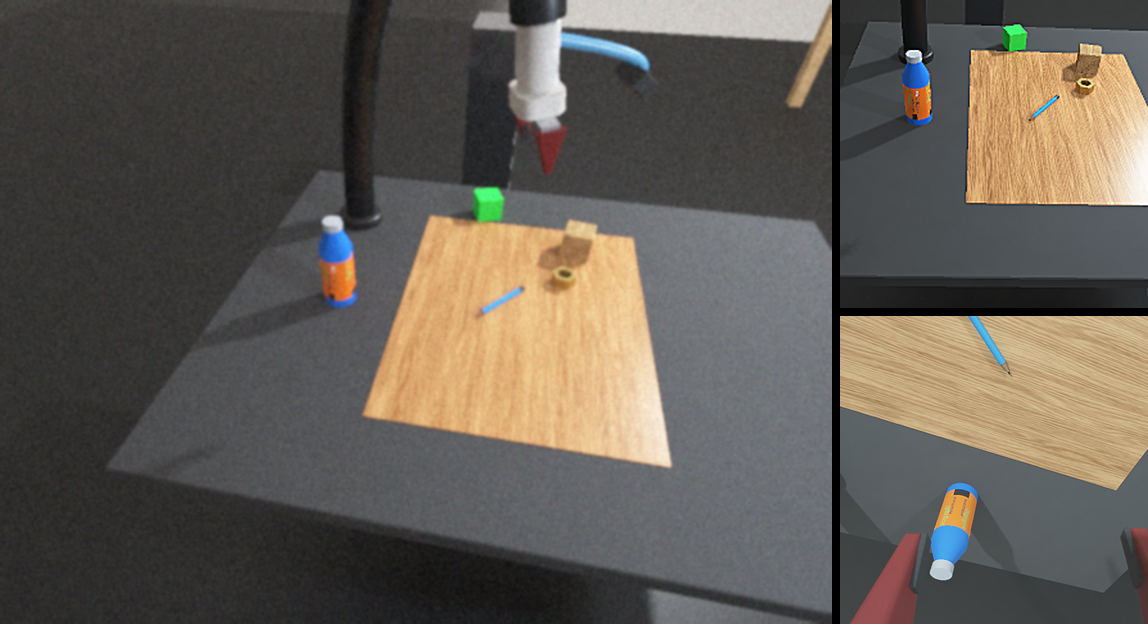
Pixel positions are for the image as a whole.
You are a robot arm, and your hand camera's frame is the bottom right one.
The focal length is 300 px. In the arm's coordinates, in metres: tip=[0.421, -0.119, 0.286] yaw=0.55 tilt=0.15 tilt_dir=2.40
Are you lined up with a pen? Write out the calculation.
Pen: pixel (989, 341)
Spot straight below the gripper: (1031, 332)
Gap right in the image ≈ -0.050 m
Gap up in the image ≈ -0.008 m
Image right, in the arm's axes = (cos(yaw), sin(yaw)) = (cos(0.55), sin(0.55)) = (0.853, 0.523)
Image up, in the arm's axes = (-sin(yaw), cos(yaw)) = (-0.523, 0.853)
Move = gap right × image right + gap up × image up = -0.050 × (0.853, 0.523) + (-0.008) × (-0.523, 0.853) = (-0.038, -0.033) m
Target = tip + move = (0.421, -0.119) + (-0.038, -0.033) = (0.383, -0.152) m
Length of the move = √((-0.038)² + (-0.033)²) = 0.050 m
Lined up (within 0.02 m)? 0.050 ≥ 0.02, so no
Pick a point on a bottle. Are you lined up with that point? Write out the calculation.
Bottle: pixel (952, 529)
Spot straight below the gripper: (1031, 332)
Gap right in the image ≈ -0.114 m
Gap up in the image ≈ -0.243 m
Image right, in the arm's axes = (cos(yaw), sin(yaw)) = (cos(0.55), sin(0.55)) = (0.853, 0.523)
Image up, in the arm's axes = (-sin(yaw), cos(yaw)) = (-0.523, 0.853)
Move = gap right × image right + gap up × image up = -0.114 × (0.853, 0.523) + (-0.243) × (-0.523, 0.853) = (0.030, -0.267) m
Target = tip + move = (0.421, -0.119) + (0.030, -0.267) = (0.451, -0.386) m
Length of the move = √(0.030² + (-0.267)²) = 0.269 m
Lined up (within 0.02 m)? 0.269 ≥ 0.02, so no
